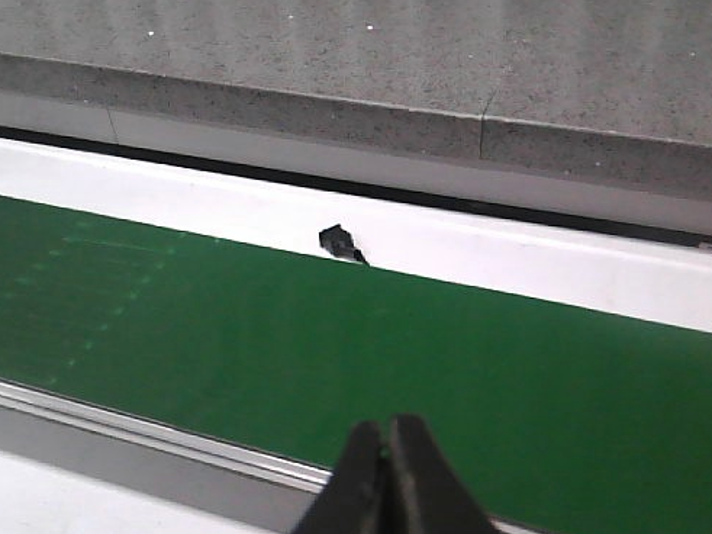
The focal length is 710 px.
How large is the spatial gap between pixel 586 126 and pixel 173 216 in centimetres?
34.9

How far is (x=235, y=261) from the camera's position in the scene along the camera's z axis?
1.500 feet

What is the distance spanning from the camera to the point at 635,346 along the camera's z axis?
38.2cm

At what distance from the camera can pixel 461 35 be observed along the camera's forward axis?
66.7 cm

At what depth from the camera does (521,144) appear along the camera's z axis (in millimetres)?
540

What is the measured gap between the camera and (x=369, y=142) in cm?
58.9

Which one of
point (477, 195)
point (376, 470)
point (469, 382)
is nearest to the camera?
point (376, 470)

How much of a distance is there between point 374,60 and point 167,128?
0.660 ft

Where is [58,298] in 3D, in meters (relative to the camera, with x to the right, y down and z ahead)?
(-0.178, 0.019, 0.438)

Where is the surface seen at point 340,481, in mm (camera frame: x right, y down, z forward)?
(-2, 28, 92)

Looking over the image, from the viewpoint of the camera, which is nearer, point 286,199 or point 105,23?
point 286,199

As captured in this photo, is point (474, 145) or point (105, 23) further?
point (105, 23)

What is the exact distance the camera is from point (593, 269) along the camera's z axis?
54.2cm

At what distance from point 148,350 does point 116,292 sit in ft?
0.198

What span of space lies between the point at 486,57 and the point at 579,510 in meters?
0.429

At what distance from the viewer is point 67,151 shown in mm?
726

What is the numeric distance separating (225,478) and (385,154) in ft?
1.064

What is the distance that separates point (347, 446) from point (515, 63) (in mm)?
565

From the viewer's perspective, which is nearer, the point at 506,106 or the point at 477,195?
the point at 506,106

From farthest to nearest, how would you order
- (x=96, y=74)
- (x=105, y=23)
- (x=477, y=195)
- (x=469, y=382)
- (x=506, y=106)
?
1. (x=105, y=23)
2. (x=96, y=74)
3. (x=477, y=195)
4. (x=506, y=106)
5. (x=469, y=382)

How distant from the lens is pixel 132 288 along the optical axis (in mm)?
442

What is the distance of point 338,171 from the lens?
63.3cm

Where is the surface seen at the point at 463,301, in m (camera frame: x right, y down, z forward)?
(0.063, 0.020, 0.416)
